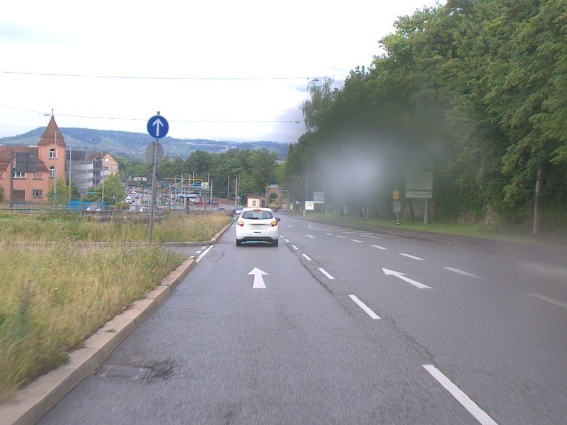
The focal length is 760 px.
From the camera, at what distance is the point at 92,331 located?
8161mm

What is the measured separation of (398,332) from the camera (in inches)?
371

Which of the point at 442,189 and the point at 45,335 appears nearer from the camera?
the point at 45,335

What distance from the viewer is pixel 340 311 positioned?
11398 millimetres

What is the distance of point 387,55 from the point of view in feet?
200

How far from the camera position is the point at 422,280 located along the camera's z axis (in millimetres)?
15804

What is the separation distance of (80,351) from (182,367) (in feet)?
3.29

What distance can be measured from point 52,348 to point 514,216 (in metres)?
36.8

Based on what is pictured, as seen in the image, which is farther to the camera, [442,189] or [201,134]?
[442,189]

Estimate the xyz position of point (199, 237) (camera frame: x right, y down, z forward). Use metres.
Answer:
(-3.35, 0.96, 30.32)

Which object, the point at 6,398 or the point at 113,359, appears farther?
the point at 113,359

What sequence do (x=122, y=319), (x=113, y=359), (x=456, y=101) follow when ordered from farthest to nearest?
1. (x=456, y=101)
2. (x=122, y=319)
3. (x=113, y=359)

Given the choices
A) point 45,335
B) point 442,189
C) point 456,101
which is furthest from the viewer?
point 442,189

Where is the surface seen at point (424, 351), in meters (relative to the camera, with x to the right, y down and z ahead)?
(1.54, 1.45, 8.29)

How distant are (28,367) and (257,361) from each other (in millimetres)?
2491

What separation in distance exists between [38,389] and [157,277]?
7.63 metres

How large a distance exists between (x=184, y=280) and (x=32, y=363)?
31.8ft

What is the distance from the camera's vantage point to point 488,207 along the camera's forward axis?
165 ft

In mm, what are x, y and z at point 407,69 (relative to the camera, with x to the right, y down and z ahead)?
(9623, -10573, 58492)

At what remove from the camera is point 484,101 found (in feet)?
116

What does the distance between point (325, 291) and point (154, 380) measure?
7.25 metres

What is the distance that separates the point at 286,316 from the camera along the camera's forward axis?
10644 millimetres

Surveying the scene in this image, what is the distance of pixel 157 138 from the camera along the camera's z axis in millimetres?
19960
